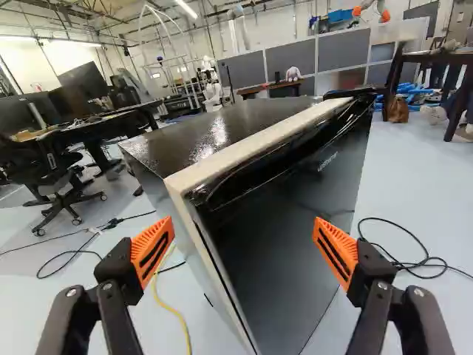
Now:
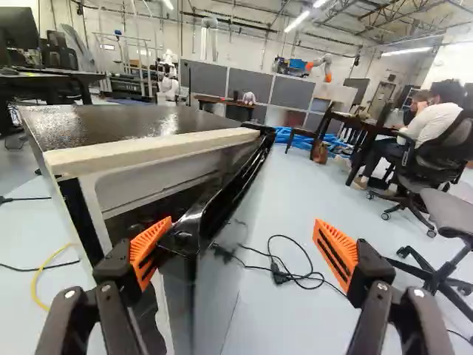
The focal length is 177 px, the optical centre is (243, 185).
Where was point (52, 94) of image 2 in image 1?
[130, 128]
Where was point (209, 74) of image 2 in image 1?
[246, 64]
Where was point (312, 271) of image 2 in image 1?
[429, 257]
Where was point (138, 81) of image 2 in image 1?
[186, 97]
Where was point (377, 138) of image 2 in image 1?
out of view
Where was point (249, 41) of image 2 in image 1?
[276, 15]
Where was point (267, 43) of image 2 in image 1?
[296, 8]
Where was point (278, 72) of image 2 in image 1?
[321, 33]
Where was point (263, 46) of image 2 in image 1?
[293, 12]
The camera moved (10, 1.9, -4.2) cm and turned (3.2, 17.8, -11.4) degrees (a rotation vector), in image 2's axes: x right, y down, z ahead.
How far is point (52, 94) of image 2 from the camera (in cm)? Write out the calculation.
Match in image 1: (130, 128)
Lens distortion: too large to triangulate
Estimated depth ≈ 139.9 cm
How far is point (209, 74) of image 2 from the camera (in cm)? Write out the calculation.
Match in image 1: (246, 64)
Lens distortion: small
Corrected for the turn = (246, 64) rotated by (-3.2, -17.8, 11.4) degrees = (214, 73)
Parallax in x = 214 - 209 = 5 px, too small to triangulate
Estimated depth ≈ 296.4 cm
